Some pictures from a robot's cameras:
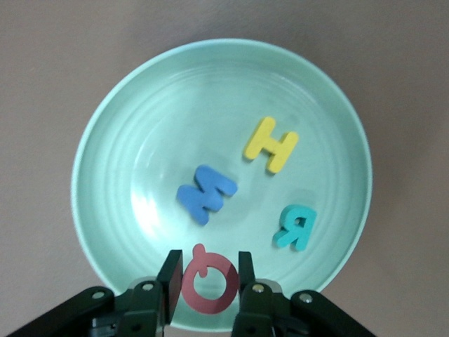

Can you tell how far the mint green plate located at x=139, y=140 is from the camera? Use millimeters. Its depth is about 182 millimetres.
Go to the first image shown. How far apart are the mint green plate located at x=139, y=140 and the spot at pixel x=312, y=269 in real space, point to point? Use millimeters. Around 161 millimetres.
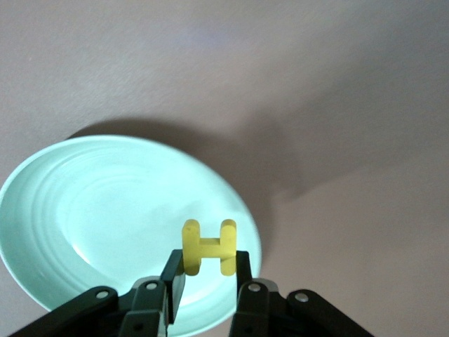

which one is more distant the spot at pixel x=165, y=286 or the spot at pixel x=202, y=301 The spot at pixel x=202, y=301 is further.
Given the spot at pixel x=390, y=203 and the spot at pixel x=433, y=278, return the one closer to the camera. The closer one is the spot at pixel x=390, y=203.
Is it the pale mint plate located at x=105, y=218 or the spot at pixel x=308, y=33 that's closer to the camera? The spot at pixel x=308, y=33 is closer.
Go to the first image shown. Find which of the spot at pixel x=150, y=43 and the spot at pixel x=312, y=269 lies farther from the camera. The spot at pixel x=312, y=269, it's more distant.
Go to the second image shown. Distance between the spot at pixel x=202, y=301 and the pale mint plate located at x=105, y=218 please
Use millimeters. Somewhere around 113 millimetres.
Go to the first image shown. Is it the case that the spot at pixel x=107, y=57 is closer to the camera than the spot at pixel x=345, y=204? Yes.
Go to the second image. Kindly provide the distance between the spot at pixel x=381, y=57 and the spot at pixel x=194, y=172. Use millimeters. 141 millimetres
